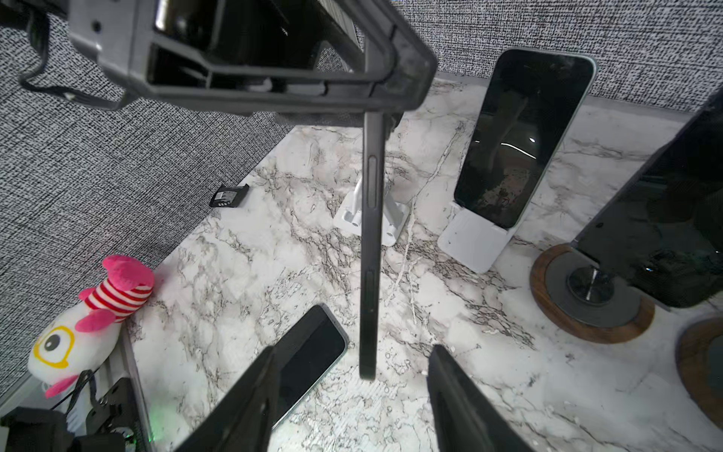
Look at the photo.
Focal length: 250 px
I'm the arm. In my wrist camera, how far is the phone at pixel column 540, row 82 above or below where I'm pointing? Measure in centimeters. Answer in JSON. Count down as positive.
Answer: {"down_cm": -8.7}
How much farther forward along the approach axis is the phone at pixel column 540, row 82 than the fingertips? Measure in centimeters. Answer in JSON.
Answer: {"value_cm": 16.3}
In this picture, the phone at pixel column 540, row 82 is left of the gripper or right? Answer in JSON.
Answer: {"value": "right"}
